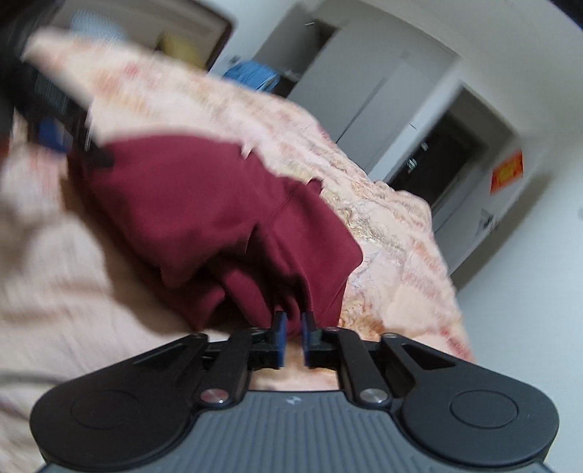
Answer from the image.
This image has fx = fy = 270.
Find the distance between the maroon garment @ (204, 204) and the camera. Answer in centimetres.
About 19.5 cm.
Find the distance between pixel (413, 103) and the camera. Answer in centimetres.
About 237.0 cm.
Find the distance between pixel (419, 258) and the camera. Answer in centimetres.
About 61.3 cm.
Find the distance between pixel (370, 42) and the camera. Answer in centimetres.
About 229.7 cm.
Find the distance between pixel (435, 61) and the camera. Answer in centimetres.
About 210.6 cm.
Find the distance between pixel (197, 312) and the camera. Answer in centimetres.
About 16.4 cm.
